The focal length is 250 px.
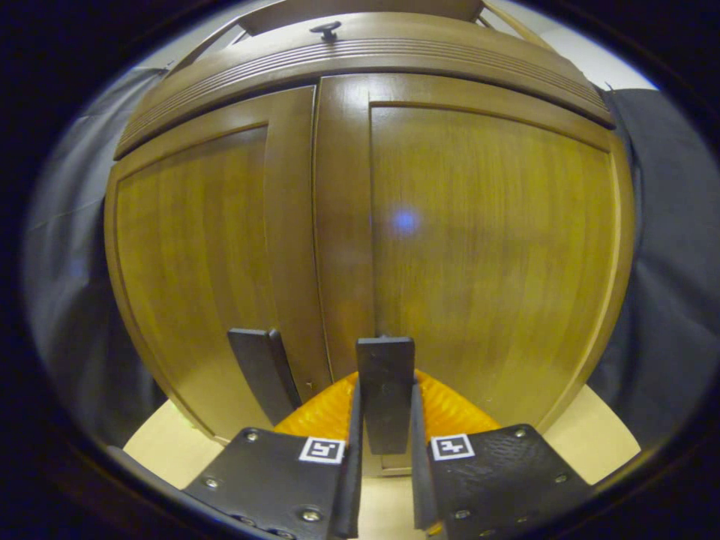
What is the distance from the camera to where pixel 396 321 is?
5.75 inches

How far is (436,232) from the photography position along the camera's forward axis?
0.416ft

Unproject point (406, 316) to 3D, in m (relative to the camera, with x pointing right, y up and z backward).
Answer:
(0.028, -0.033, -0.145)

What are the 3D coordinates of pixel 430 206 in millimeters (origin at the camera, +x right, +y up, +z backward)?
(37, 39, -122)

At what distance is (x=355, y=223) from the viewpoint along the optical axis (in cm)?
12.1

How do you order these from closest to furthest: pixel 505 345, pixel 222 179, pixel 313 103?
1. pixel 313 103
2. pixel 222 179
3. pixel 505 345

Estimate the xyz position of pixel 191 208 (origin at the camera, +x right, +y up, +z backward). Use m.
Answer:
(-0.115, 0.048, -0.129)

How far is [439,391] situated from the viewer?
0.103m

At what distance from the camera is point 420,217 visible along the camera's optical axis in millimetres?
125

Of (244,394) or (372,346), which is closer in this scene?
(372,346)

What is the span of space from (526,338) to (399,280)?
0.115 metres

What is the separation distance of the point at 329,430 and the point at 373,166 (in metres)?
0.141

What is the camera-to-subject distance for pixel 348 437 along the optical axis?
0.226 ft

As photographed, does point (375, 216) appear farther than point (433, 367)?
No

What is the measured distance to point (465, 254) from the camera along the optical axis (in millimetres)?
130

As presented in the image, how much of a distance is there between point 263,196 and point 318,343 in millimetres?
104

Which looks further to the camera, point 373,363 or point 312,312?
point 312,312

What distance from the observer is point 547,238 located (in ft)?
0.394

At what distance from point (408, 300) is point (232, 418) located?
266 mm

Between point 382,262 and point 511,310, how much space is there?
0.097 meters

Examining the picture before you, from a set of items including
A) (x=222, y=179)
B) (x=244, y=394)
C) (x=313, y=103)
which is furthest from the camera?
(x=244, y=394)

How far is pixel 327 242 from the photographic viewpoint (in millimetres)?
125

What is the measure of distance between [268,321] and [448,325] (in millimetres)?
119
